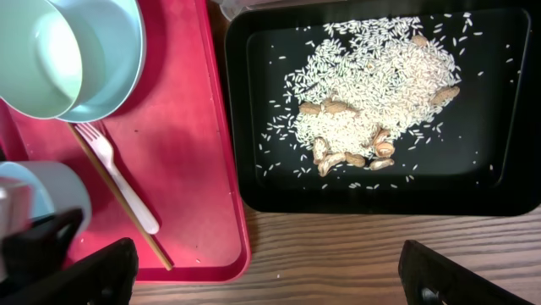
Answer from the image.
1. The gripper should line up with the wooden chopstick at (95, 160); which way should it move sideways?
Left
2. Gripper fingertips to the black tray at (491, 126), straight line: at most 6 inches? Return a boolean.
False
